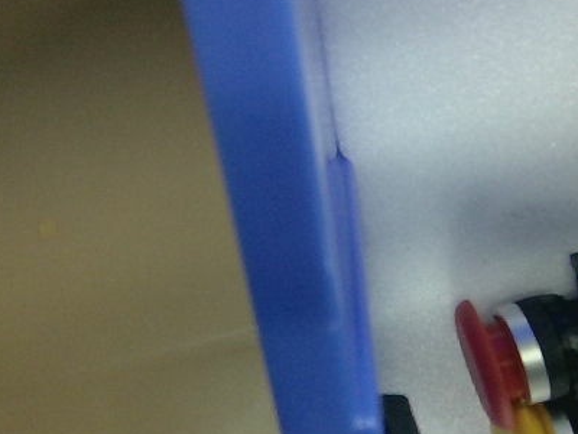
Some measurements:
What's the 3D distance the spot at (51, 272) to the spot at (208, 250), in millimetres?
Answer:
~71 millimetres.
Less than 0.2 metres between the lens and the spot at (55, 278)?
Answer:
No.
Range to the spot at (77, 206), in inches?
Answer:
~11.3 inches.
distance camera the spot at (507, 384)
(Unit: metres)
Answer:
~0.177 metres.
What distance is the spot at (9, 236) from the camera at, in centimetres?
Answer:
~29.3 centimetres.
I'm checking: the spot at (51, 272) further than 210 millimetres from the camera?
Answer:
Yes.
